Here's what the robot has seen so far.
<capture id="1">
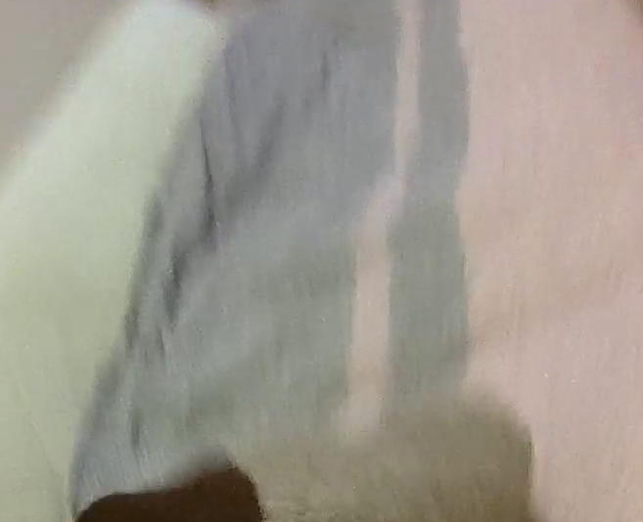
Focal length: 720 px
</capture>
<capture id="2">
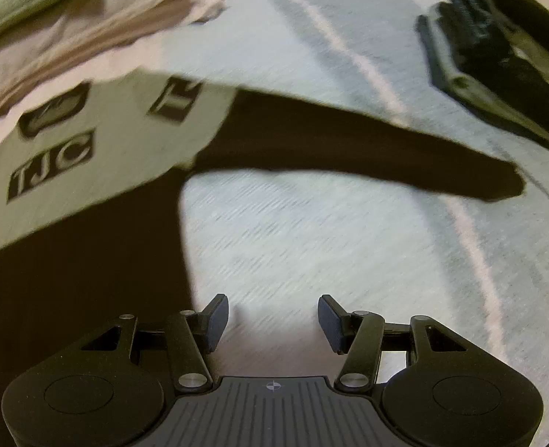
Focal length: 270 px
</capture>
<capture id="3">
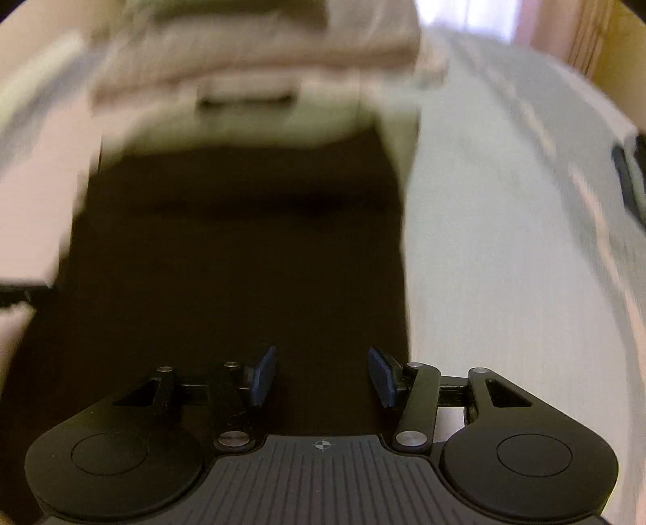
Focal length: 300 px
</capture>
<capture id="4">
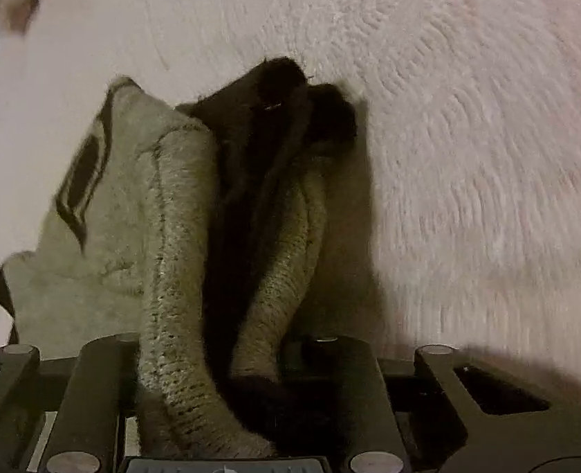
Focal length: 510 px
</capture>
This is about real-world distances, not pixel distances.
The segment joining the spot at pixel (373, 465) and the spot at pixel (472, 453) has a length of 0.014m.
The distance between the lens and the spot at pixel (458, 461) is 0.060m.
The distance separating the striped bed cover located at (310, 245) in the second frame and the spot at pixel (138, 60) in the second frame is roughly 0.333m.
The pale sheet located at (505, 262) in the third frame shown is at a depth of 0.186m.
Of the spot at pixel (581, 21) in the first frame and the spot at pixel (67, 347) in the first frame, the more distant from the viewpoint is the spot at pixel (67, 347) in the first frame.
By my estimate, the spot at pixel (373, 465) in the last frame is 0.060m from the camera.
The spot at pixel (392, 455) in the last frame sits 0.062m from the camera.
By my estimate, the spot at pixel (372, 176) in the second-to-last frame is 0.230m from the camera.
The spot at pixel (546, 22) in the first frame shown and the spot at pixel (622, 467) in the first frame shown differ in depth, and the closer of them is the spot at pixel (622, 467) in the first frame shown.
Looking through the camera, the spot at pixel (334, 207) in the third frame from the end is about 0.208m away.
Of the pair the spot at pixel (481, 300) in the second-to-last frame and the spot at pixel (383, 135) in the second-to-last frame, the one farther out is the spot at pixel (383, 135) in the second-to-last frame.
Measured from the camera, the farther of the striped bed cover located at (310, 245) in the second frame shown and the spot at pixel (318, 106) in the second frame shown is the spot at pixel (318, 106) in the second frame shown.
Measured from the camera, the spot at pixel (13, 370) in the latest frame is 0.075m away.
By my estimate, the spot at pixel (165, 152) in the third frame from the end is 0.227m from the camera.
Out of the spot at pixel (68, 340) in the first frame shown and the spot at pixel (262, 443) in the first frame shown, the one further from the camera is the spot at pixel (68, 340) in the first frame shown.
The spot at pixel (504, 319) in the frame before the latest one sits 0.164m from the camera.
